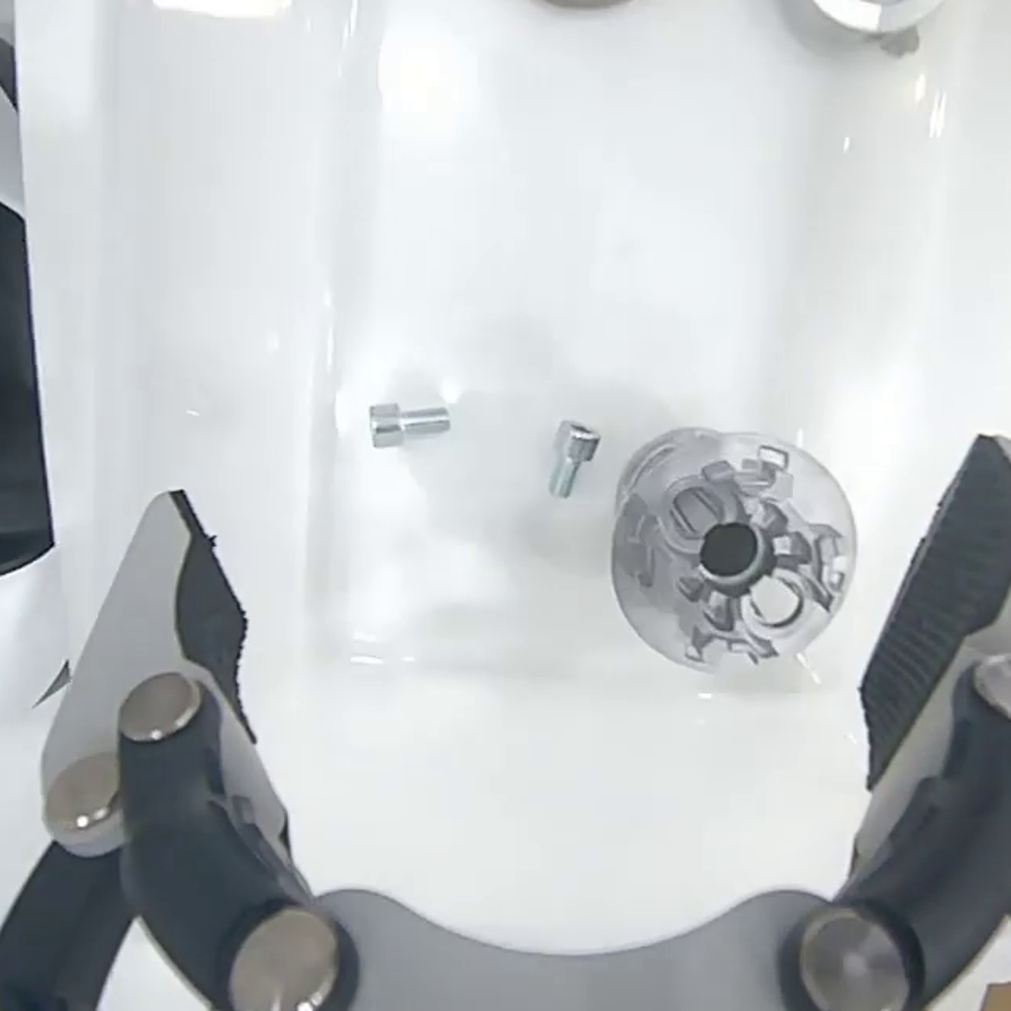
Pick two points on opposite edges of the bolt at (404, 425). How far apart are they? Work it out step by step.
Real size ≈ 2.3 cm
Opposite edges: (370, 425), (449, 425)
Size in the image = 449 - 370 = 79 px
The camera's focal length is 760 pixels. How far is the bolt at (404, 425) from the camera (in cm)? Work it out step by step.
Distance = focal length · real size / size in the image = 760 · 2.3 / 79 = 22.1 cm
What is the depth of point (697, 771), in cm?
24.8
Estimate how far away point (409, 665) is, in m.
0.236
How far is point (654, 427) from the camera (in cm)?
22.9
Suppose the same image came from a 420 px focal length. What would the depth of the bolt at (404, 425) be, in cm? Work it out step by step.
Distance = focal length · real size / size in the image = 420 · 2.3 / 79 = 12.2 cm
